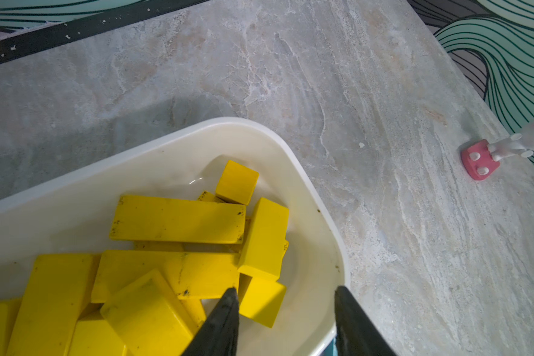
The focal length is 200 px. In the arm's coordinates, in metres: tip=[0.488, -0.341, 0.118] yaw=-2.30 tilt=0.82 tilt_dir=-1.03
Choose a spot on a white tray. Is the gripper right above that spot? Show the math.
White tray: at (310, 190)
Going straight down, the gripper lands at: (260, 275)
Gap right in the image ≈ 0.032 m
Gap up in the image ≈ 0.058 m
Image right, in the arm's axes = (cos(yaw), sin(yaw)) = (cos(-2.30), sin(-2.30)) = (-0.666, -0.746)
Image up, in the arm's axes = (-sin(yaw), cos(yaw)) = (0.746, -0.666)
Move = gap right × image right + gap up × image up = 0.032 × (-0.666, -0.746) + 0.058 × (0.746, -0.666) = (0.022, -0.062) m
Goal = tip + move = (0.488, -0.341) + (0.022, -0.062) = (0.510, -0.403) m
Distance to move = √(0.022² + (-0.062)²) = 0.066 m
Lined up (within 0.02 m)? 0.066 ≥ 0.02, so no
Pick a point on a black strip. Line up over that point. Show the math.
Black strip: at (94, 22)
Going straight down, the gripper lands at: (260, 275)
Gap right in the image ≈ -0.176 m
Gap up in the image ≈ 0.233 m
Image right, in the arm's axes = (cos(yaw), sin(yaw)) = (cos(-2.30), sin(-2.30)) = (-0.666, -0.746)
Image up, in the arm's axes = (-sin(yaw), cos(yaw)) = (0.746, -0.666)
Move = gap right × image right + gap up × image up = -0.176 × (-0.666, -0.746) + 0.233 × (0.746, -0.666) = (0.291, -0.024) m
Goal = tip + move = (0.488, -0.341) + (0.291, -0.024) = (0.779, -0.365) m
Distance to move = √(0.291² + (-0.024)²) = 0.292 m
Lined up before the move (within 0.02 m)? 0.292 ≥ 0.02, so no
